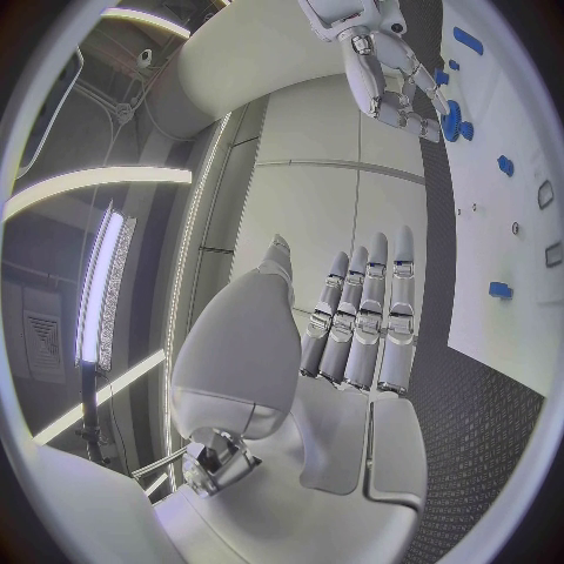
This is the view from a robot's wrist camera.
Input: please estimate depth for the point at <308, 273>
Say it as you would aloud.
Output: Ninety-five centimetres.
Input: Give me the depth of the point at <249, 193>. Say it as you would aloud.
Output: One hundred thirteen centimetres.
Input: State how much farther from the camera the point at <205, 201> is than the point at <296, 189>. Say it as you would aloud.
Output: Forty-three centimetres.
Input: The point at <230, 169> vs the point at <310, 206>, which is nearer the lens?
Output: The point at <310, 206>.
